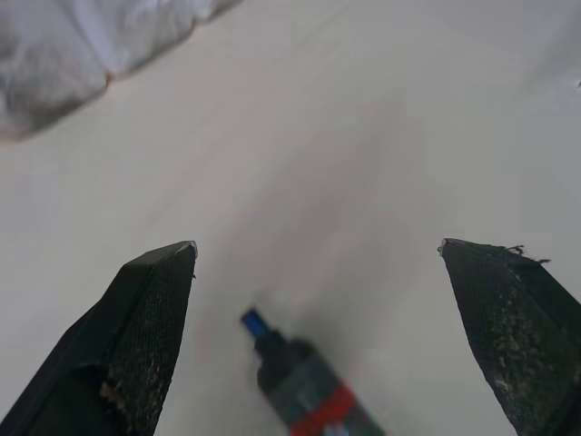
[request] What's the depth to pixel (331,284)? Round it.
[reply] 20 cm
[request] From the camera, how far is pixel (151,272)? Round it.
[reply] 7 cm
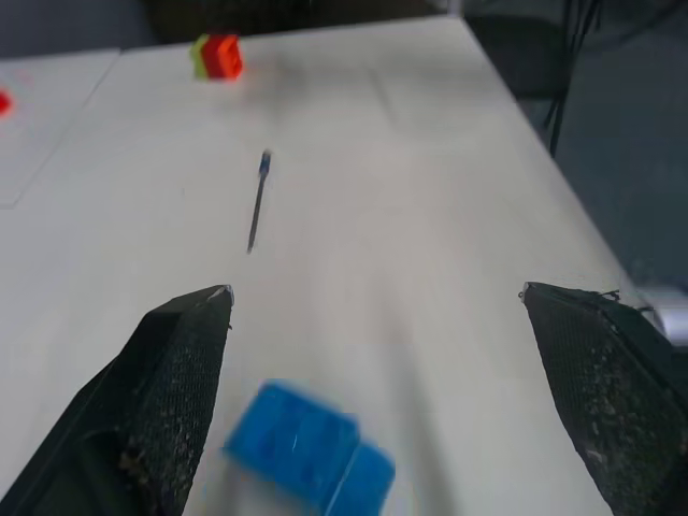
[request] What's the depth to pixel (258,115)? Round it.
[reply] 36 cm
[request] From the camera, how far is pixel (331,88)? Round it.
[reply] 38 cm
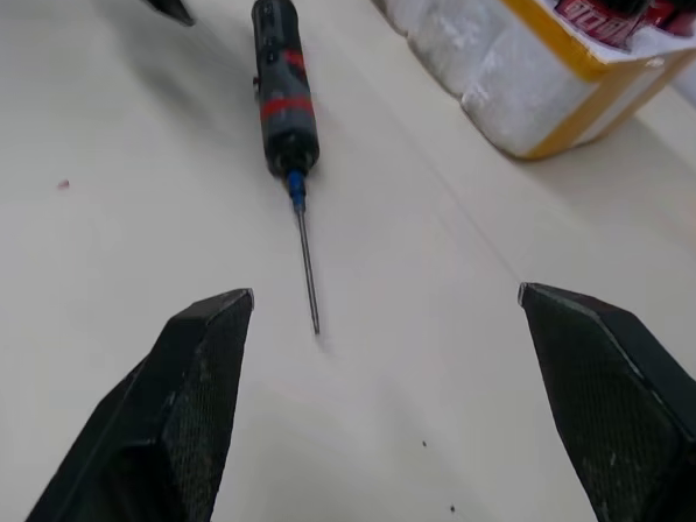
[request] What's the depth to pixel (332,155)? Round it.
[reply] 31 cm
[request] From the camera, how far is pixel (433,73)? Round it.
[reply] 40 cm
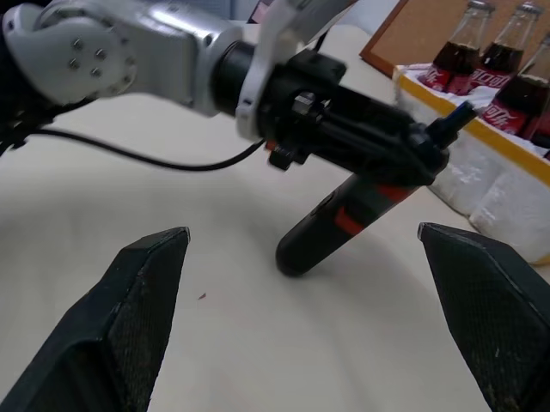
[request] What's the depth to pixel (116,77)? Round it.
[reply] 19 cm
[request] From the camera, how far is pixel (133,398)? Round it.
[reply] 6 cm
